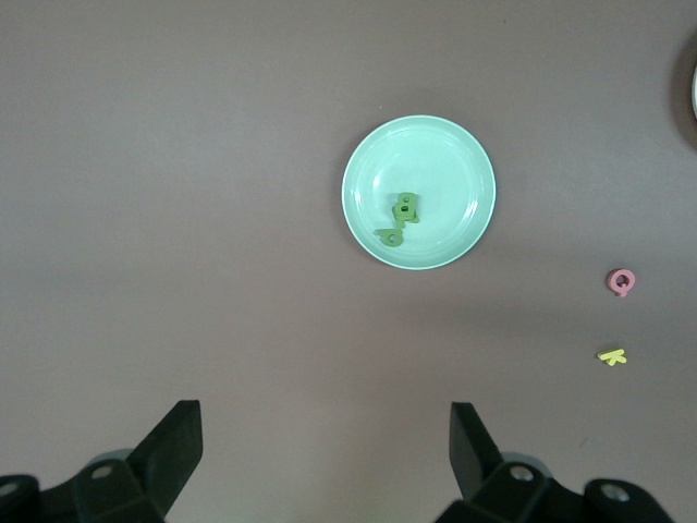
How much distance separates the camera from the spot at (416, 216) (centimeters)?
56.8 cm from the camera.
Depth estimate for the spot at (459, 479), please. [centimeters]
I'd estimate 13.4 cm.
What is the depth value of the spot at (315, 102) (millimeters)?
The camera is 564 mm from the spot at (315, 102).
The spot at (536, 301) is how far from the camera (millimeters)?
Close to 595 mm.
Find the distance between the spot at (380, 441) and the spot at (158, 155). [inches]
roughly 20.9 in
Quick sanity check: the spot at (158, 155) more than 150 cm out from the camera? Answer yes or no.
no
